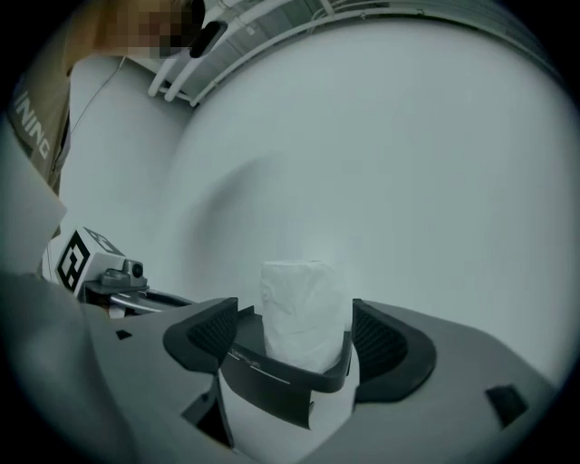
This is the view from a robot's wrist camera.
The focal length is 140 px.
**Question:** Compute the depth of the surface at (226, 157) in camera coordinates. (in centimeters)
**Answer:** I'd estimate 37 cm.

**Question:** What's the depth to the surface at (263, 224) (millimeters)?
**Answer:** Maybe 251 mm.

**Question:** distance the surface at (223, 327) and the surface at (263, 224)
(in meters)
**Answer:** I'd say 0.20 m.

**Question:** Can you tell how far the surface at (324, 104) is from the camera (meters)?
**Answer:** The depth is 0.23 m.

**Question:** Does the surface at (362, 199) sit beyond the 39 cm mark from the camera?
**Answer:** Nope.

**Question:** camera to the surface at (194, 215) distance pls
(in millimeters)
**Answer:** Estimated at 402 mm.

